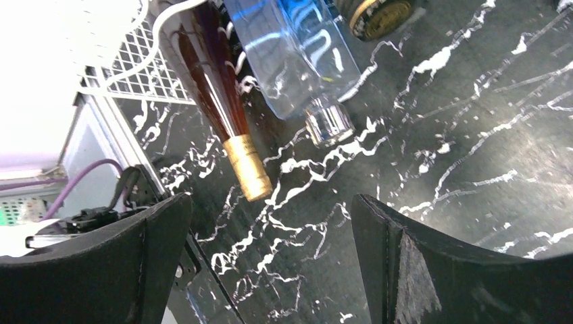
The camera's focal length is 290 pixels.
Depth of the point at column 161, row 143 from the viewer? (in centimetres) Answer: 43.0 cm
Depth of the point at column 98, row 105 from the viewer? (in centimetres) Answer: 53.0 cm
Depth of the point at column 417, row 48 from the viewer? (in centimetres) Answer: 23.5 cm
